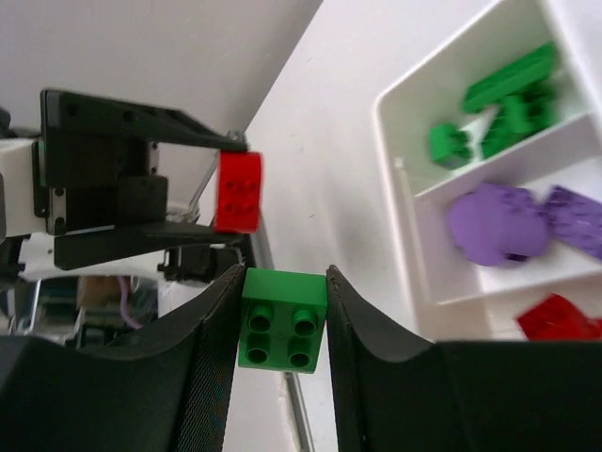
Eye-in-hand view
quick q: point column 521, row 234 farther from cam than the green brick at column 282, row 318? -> Yes
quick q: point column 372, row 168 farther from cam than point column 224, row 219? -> Yes
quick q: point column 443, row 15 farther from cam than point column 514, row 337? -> Yes
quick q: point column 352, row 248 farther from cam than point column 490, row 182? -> Yes
